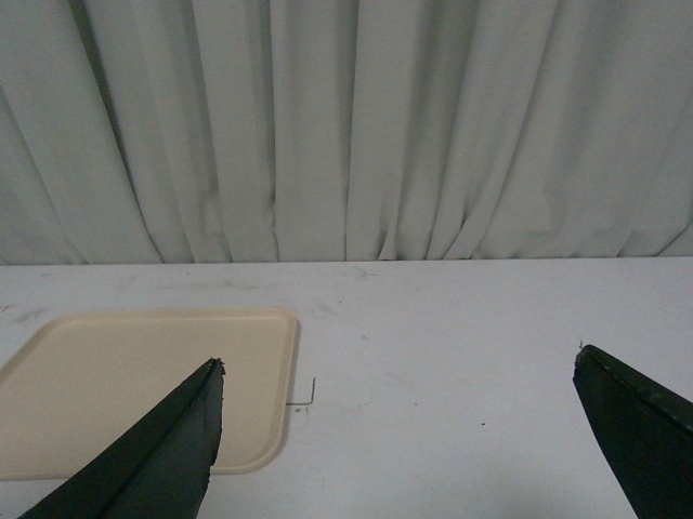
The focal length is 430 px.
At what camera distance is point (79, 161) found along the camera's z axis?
1.792 feet

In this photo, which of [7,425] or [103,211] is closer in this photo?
[7,425]

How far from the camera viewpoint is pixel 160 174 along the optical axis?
0.566m

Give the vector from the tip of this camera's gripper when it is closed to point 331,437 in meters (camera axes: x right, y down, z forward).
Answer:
(-0.022, 0.135, 0.292)

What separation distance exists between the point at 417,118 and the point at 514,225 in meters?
0.218

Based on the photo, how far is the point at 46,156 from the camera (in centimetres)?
53.8

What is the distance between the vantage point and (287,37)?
0.460m

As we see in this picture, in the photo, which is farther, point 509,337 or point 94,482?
point 509,337

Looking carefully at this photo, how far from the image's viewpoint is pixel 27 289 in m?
0.609

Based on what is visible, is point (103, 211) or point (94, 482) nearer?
point (94, 482)

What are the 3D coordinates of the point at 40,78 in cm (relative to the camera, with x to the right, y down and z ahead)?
(-34.8, -21.2, 48.5)

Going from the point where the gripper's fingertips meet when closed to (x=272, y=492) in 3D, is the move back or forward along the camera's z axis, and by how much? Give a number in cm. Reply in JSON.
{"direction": "forward", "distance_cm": 24.6}

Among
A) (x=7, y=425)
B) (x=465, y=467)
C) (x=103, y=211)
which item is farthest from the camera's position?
(x=103, y=211)

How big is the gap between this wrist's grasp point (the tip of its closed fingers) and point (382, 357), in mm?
393

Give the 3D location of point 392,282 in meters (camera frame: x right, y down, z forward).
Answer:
(0.065, 0.026, 0.615)

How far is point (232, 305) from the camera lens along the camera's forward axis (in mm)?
571

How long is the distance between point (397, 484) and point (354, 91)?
0.408 metres

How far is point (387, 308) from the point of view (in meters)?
0.561

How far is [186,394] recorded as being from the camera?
8.3cm

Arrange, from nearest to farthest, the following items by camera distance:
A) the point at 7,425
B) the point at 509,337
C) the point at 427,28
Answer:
the point at 7,425
the point at 427,28
the point at 509,337

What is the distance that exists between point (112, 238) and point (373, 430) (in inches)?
18.64

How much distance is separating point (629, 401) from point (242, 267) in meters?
0.610

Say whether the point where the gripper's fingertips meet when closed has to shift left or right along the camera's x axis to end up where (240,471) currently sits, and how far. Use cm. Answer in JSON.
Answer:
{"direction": "left", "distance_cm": 9.6}

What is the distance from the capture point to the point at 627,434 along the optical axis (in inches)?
3.27

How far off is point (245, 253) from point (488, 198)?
35.8 centimetres

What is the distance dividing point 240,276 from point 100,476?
22.79 inches

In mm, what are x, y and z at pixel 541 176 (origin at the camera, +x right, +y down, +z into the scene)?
(260, -118, 572)
